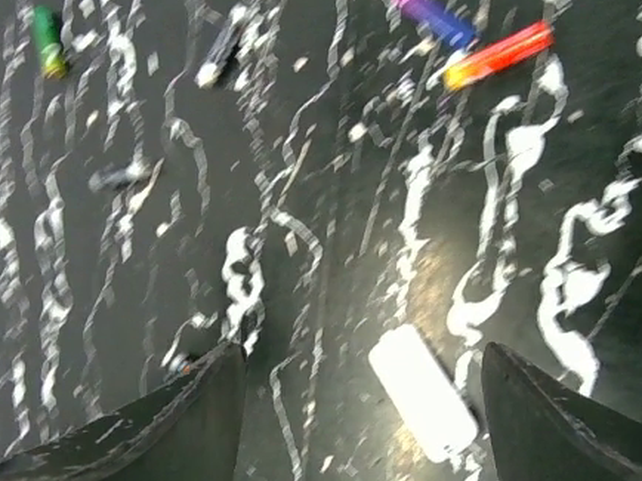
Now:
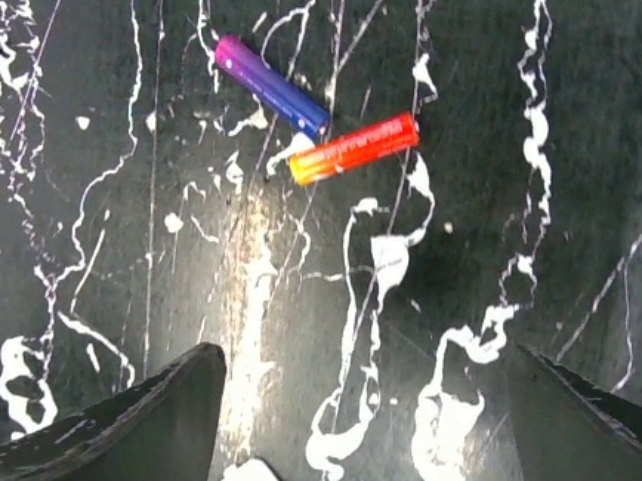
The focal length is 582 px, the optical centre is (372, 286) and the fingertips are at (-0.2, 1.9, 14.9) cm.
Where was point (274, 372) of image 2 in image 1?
[426, 249]
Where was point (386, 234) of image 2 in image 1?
[522, 126]
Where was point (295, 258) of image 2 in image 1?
[445, 153]
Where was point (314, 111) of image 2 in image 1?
[466, 29]
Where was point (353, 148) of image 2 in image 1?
[496, 52]
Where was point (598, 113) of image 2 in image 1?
out of view
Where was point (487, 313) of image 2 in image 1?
[608, 188]
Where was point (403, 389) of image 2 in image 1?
[532, 261]
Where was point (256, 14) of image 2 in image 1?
out of view
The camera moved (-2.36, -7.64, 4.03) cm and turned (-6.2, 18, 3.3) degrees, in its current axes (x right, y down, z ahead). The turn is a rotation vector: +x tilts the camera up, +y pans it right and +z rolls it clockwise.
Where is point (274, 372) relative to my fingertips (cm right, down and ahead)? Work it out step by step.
In image 1: (426, 249)
Lens distortion: small
Without the rotation = (426, 249) rotated by (6.2, -18, -3.3) degrees = (236, 185)
Shift in y = 185 − 372 = -187 px
Pixels from centre = 185 − 286 = -101 px
Depth = (focal length × move down − pixels from centre × move ahead) / shift = (582 × (-7.64) − (-101) × 4.03) / (-187) = (-4446.48 − (-407.03)) / (-187) = -4039.45 / (-187) = 21.6 cm
Right of the camera = (x − centre x) × depth / focal length = (274 − 372) × 21.6 / 582 = -3.6 cm
Down from the camera = (y − centre y) × depth / focal length = (372 − 286) × 21.6 / 582 = 3.2 cm
Offset = (right, down, depth) − fingertips = (-3.6, 3.2, 21.6) − (-0.2, 1.9, 14.9) = (-3.4, 1.3, 6.7) cm
Is that point where the fingertips would close? no
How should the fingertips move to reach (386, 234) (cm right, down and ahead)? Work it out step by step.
In image 1: (522, 126)
Lens distortion: small
Without the rotation = (522, 126) rotated by (6.2, -18, -3.3) degrees = (327, 58)
Shift in y = 58 − 234 = -176 px
Pixels from centre = 58 − 286 = -228 px
Depth = (focal length × move down − pixels from centre × move ahead) / shift = (582 × (-7.64) − (-228) × 4.03) / (-176) = (-4446.48 − (-918.84)) / (-176) = -3527.64 / (-176) = 20.0 cm
Right of the camera = (x − centre x) × depth / focal length = (386 − 372) × 20.0 / 582 = 0.5 cm
Down from the camera = (y − centre y) × depth / focal length = (234 − 286) × 20.0 / 582 = -1.8 cm
Offset = (right, down, depth) − fingertips = (0.5, -1.8, 20.0) − (-0.2, 1.9, 14.9) = (0.7, -3.7, 5.1) cm
Is that point where the fingertips would close? no
